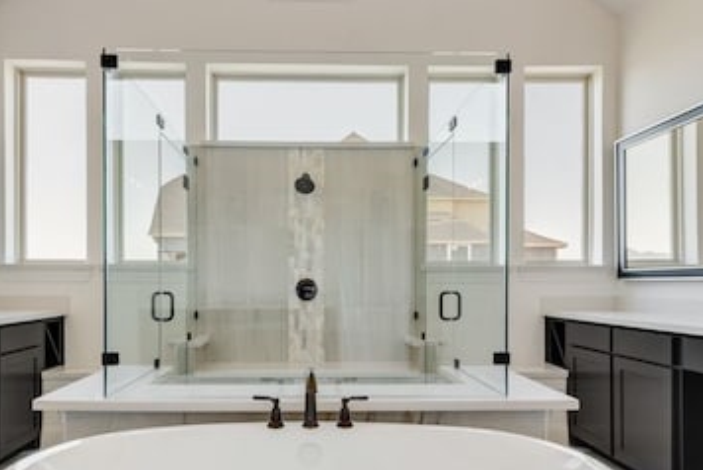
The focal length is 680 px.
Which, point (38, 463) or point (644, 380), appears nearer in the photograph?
point (38, 463)

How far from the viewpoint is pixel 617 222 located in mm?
4645

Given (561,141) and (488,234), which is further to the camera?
(561,141)

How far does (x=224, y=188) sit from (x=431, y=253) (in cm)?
122

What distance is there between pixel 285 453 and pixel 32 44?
3.53 meters

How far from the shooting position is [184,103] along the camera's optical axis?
138 inches

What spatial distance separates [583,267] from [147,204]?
2.93 metres

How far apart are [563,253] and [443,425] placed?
2690 millimetres

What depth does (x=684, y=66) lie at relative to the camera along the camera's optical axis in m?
4.07

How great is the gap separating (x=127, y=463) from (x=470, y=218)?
1.97m

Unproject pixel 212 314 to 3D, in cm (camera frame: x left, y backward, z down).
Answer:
(71, -340, 41)

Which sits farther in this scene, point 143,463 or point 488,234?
point 488,234

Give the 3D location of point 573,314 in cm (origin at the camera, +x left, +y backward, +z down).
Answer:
(-131, -412, 49)

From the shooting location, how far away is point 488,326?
9.37 feet

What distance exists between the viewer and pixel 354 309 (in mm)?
3559

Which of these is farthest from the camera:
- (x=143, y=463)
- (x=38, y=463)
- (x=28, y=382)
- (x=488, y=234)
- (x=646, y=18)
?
(x=646, y=18)

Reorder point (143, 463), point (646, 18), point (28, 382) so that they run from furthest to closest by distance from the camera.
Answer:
point (646, 18), point (28, 382), point (143, 463)

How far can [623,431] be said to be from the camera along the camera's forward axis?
3.54 meters

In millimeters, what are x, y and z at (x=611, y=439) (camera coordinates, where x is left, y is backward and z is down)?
(-1384, -3660, 1100)

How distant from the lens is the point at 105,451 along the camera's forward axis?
6.48 ft

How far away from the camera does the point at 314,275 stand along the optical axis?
11.9ft

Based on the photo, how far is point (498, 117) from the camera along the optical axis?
9.88 ft

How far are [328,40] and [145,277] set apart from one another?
2.21 meters
